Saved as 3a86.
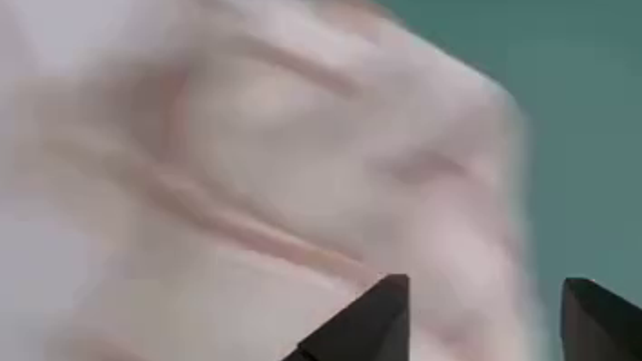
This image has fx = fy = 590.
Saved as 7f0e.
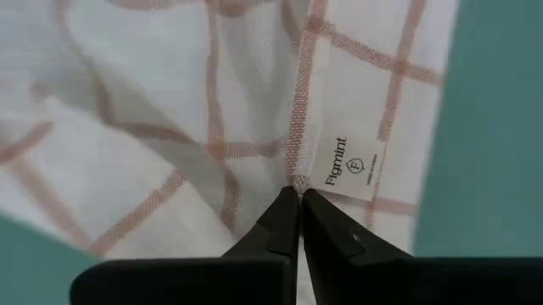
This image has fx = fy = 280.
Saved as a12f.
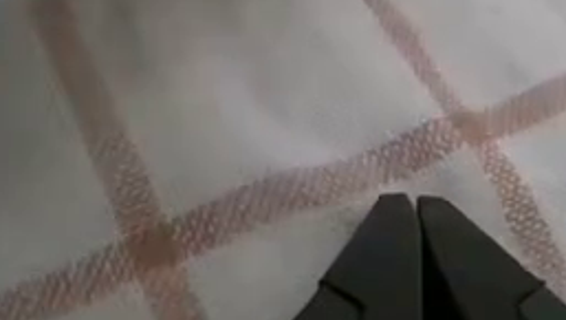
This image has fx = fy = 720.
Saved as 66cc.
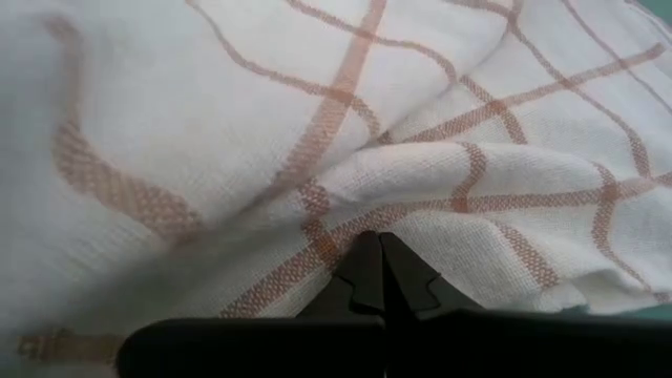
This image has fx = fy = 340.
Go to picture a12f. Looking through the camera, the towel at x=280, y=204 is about 124 mm away.
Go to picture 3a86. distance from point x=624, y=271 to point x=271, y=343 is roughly 173 mm
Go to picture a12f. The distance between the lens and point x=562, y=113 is 137 mm.
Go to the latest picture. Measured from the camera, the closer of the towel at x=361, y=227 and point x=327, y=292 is point x=327, y=292.
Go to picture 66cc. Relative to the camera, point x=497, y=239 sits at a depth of 110 mm.
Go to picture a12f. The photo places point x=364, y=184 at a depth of 126 mm.
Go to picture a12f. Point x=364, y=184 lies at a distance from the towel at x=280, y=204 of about 15 mm.
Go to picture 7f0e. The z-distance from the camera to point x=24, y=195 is 122 mm.
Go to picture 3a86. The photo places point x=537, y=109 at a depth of 298 mm.
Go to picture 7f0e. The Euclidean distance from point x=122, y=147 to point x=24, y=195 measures 48 mm.
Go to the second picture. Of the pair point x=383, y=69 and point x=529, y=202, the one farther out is point x=529, y=202.
